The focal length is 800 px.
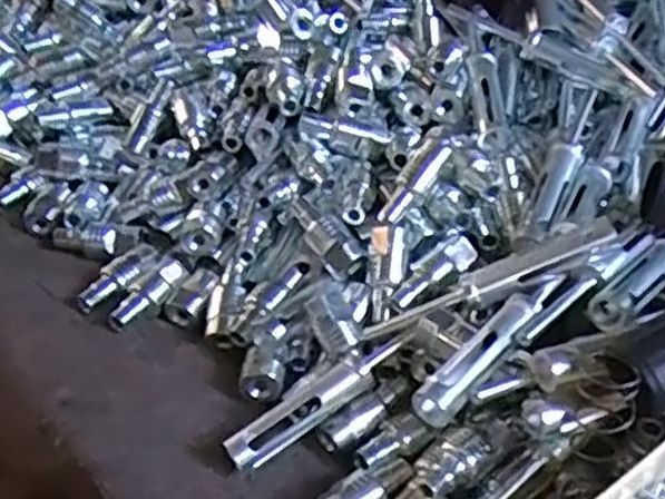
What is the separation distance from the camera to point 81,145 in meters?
0.546

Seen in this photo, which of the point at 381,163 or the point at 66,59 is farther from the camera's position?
the point at 66,59

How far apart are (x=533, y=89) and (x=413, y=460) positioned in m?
0.277

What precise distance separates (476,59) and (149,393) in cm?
27.5

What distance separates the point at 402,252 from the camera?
1.401 ft

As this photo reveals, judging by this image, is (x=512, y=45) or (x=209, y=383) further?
(x=512, y=45)

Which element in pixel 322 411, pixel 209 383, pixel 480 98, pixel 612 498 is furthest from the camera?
pixel 480 98

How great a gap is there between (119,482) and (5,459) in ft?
2.351

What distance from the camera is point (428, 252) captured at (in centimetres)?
42.7

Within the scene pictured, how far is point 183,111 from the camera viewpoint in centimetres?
51.3

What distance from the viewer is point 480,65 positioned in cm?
49.0

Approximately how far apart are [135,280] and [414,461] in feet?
0.634

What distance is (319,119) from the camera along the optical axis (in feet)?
1.580

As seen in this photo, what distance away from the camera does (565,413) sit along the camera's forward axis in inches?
13.16

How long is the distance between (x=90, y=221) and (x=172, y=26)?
15.6cm

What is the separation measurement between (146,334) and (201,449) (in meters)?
0.085

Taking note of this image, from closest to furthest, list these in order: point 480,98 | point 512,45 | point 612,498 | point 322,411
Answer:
point 612,498, point 322,411, point 480,98, point 512,45

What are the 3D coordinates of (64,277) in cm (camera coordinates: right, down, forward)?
(-16.0, 1.7, 48.3)

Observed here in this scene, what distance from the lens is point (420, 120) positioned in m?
0.485

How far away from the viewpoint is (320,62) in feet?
1.654

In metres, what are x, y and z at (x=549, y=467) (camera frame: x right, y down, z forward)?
(0.095, 0.095, 0.348)

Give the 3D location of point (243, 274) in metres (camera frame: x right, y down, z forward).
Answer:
(-0.051, 0.014, 0.459)
